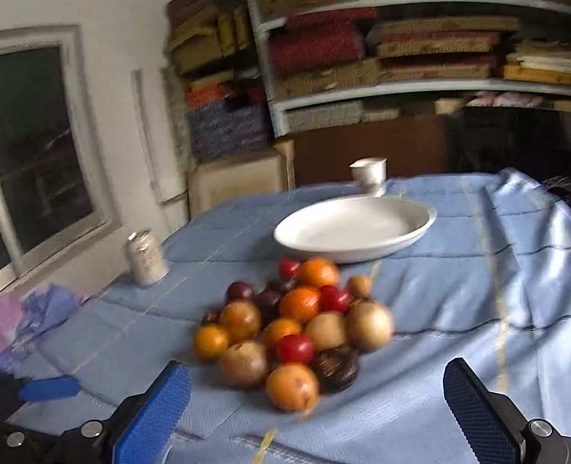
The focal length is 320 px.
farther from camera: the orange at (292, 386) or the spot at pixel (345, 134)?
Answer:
the spot at pixel (345, 134)
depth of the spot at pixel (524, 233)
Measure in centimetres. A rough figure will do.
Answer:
39 centimetres
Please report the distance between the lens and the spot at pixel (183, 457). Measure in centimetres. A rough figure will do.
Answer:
17 centimetres
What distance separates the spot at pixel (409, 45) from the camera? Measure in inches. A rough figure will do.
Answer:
48 inches
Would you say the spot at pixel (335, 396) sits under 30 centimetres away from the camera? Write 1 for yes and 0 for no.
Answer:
1
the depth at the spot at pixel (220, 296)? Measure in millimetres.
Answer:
438 millimetres
